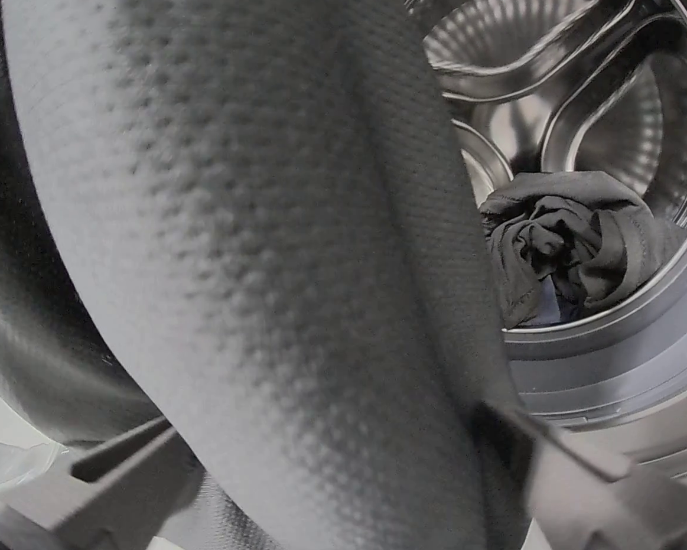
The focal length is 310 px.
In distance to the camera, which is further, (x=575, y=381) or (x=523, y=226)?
(x=523, y=226)

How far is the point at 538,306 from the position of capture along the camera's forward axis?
0.782 ft

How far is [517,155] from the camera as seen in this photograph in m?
0.333

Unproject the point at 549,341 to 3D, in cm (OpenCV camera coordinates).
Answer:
(15.5, 5.3, 20.4)

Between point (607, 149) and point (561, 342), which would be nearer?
point (561, 342)

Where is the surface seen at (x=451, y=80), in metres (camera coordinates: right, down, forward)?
(0.145, -0.256, 0.346)

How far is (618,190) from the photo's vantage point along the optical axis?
193mm

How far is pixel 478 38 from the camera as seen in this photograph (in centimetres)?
30.9

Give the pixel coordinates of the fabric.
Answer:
[224, 148]

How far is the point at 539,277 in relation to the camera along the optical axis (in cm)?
24.5

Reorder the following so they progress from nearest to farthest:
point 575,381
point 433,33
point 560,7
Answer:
point 575,381, point 560,7, point 433,33

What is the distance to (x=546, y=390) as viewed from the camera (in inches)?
6.42

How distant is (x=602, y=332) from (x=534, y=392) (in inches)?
2.62

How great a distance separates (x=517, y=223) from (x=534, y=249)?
27 mm

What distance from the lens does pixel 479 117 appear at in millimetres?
344

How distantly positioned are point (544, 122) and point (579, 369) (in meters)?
0.289

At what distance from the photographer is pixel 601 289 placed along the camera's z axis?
0.181 meters

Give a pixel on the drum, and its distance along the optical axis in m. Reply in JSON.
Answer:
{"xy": [511, 128], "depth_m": 0.323}

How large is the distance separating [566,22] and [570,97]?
0.095m
